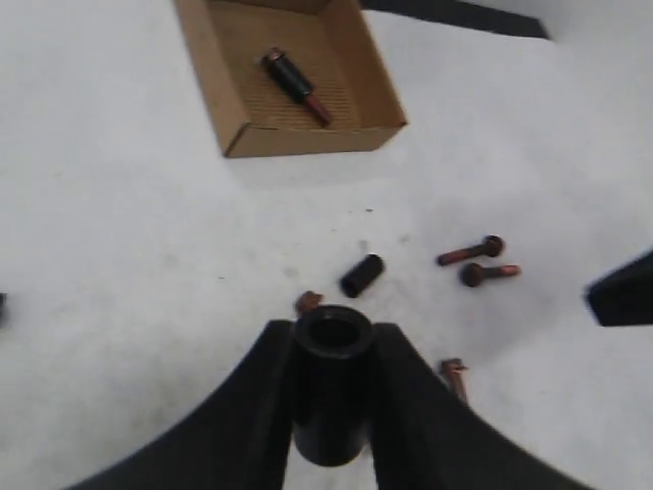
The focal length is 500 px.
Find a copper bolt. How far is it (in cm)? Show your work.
Location: (309, 298)
Opposite edges: (295, 307), (321, 294)
Size in the image = √((321 - 295)² + (307 - 294)²) = 29 px
Actual size ≈ 1.9 cm
Depth = focal length · actual size / size in the image = 500 · 1.9 / 29 = 32.8 cm
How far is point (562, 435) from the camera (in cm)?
39.6
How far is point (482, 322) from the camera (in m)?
0.405
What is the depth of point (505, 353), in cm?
40.3
